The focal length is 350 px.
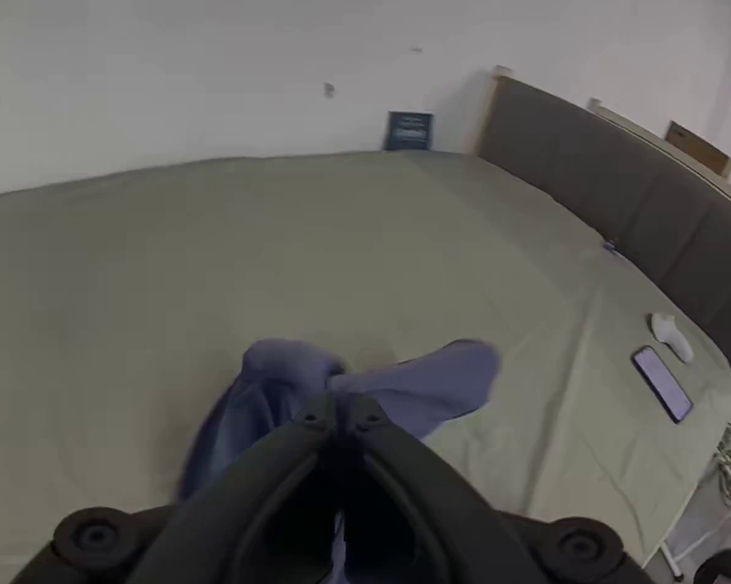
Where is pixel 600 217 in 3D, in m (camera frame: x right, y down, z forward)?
(0.632, -0.180, 0.790)

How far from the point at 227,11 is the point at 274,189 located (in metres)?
0.482

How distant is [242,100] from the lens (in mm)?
799

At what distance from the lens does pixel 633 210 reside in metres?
0.700

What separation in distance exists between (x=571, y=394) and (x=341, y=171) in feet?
2.442

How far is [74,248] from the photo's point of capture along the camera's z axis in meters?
0.491

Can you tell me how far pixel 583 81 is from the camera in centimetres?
122.8

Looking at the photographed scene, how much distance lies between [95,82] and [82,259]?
49.8 cm

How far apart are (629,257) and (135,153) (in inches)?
52.05

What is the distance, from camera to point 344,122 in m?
0.979

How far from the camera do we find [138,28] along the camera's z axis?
0.544 m

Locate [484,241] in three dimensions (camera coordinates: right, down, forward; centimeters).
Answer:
(25.6, -10.3, 71.6)

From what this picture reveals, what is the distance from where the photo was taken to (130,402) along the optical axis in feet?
1.098

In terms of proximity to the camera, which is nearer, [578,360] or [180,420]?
[180,420]

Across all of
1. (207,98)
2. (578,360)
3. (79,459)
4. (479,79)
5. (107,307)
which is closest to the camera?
(79,459)

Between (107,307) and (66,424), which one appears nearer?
(66,424)

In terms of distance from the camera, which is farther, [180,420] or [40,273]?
[40,273]

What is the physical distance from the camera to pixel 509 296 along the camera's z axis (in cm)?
59.9

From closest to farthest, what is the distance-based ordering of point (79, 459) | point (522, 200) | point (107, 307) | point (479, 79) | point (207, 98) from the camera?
1. point (79, 459)
2. point (107, 307)
3. point (207, 98)
4. point (522, 200)
5. point (479, 79)

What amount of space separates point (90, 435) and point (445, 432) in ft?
1.348

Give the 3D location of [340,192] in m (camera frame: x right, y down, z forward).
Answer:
(-0.057, -0.234, 0.792)

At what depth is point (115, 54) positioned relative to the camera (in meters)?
0.559

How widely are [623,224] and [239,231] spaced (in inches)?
35.73
